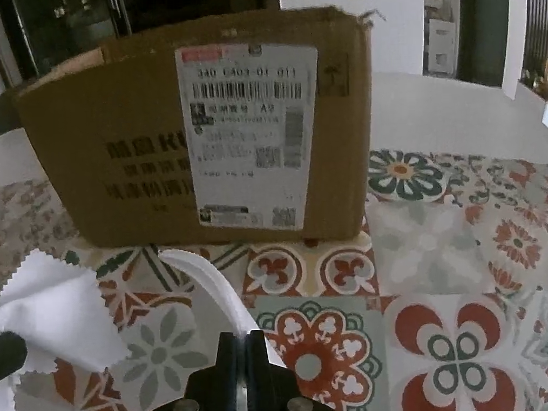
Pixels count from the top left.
[request] Would shoving the cardboard box at (103,121) leftward bring it closer to the middle of the picture?
[reply] No
[request] Which way should the camera turn, left or right, for the cardboard box at (103,121) to leave the frame before whatever is at the centre of the current view does?
[reply] Right
